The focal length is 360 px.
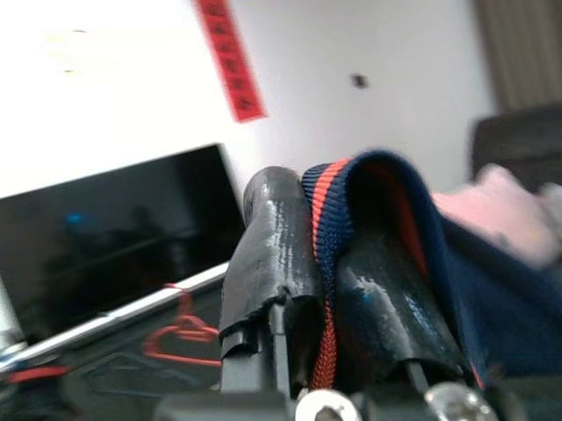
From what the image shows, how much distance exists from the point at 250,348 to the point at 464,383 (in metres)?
0.041

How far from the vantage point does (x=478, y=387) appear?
62mm

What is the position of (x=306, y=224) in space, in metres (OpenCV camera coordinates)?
(0.004, 0.004, 0.064)

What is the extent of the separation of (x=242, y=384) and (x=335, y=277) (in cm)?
2.7

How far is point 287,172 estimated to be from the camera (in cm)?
8.3

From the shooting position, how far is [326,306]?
0.067m

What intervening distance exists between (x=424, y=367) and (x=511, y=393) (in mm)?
14

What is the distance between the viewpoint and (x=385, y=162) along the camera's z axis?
0.067 metres

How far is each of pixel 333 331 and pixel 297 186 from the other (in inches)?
1.17

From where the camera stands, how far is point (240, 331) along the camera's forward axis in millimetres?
71

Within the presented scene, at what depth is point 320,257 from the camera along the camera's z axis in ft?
0.208

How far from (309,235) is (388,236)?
14 millimetres

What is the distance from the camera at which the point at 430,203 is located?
0.064m

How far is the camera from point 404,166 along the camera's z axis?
6.5 cm

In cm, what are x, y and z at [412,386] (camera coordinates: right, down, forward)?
(2.3, 3.2, 6.2)

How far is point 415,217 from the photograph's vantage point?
0.065 meters

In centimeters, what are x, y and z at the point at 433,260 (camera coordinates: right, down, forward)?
(2.7, 1.1, 6.4)
